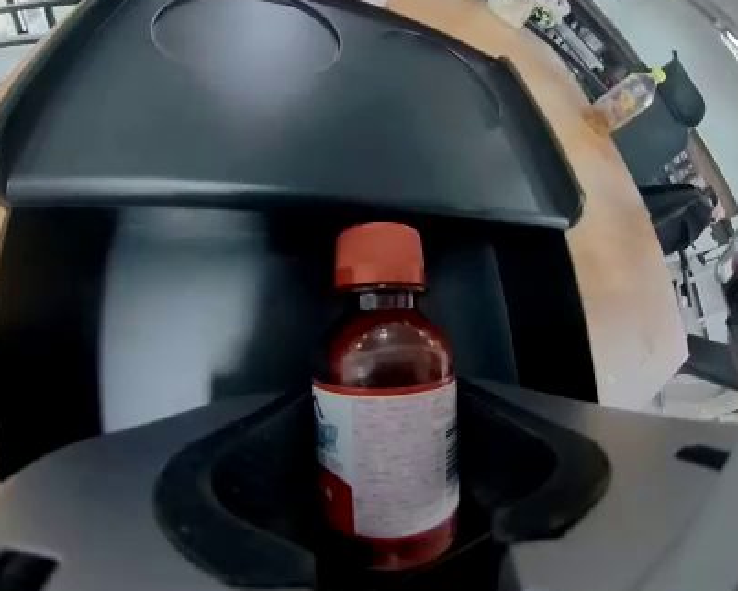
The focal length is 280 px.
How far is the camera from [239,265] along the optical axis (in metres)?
0.121

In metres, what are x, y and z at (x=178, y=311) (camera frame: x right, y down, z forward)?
(-0.081, 0.009, 0.108)

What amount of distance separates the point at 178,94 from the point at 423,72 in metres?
0.119

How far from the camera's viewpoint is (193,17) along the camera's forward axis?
71 millimetres

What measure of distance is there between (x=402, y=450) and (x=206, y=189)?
0.089m

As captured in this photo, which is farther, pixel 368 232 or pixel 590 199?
pixel 590 199

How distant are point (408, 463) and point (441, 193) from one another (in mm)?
91

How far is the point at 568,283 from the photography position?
0.448ft

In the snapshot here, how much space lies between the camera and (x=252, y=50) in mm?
80

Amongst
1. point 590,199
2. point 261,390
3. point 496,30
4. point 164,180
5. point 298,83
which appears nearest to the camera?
point 164,180

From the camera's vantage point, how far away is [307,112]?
0.274ft

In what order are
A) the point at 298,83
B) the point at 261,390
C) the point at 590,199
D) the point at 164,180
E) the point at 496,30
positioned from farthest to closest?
1. the point at 496,30
2. the point at 590,199
3. the point at 261,390
4. the point at 298,83
5. the point at 164,180

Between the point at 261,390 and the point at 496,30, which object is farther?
the point at 496,30

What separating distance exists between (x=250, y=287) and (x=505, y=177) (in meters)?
0.133

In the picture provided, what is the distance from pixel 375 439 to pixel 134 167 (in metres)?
0.098

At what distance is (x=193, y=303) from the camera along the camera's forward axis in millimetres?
111

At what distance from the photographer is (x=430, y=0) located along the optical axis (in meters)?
0.313

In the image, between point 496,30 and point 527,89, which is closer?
point 527,89

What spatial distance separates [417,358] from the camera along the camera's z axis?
0.249 feet

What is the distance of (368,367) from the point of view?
75 millimetres

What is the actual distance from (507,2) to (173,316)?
2.926 feet

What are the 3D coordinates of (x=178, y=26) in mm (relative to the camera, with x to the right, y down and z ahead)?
(-82, -106, 68)

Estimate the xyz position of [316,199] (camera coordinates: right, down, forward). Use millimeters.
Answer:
(-16, -28, 78)
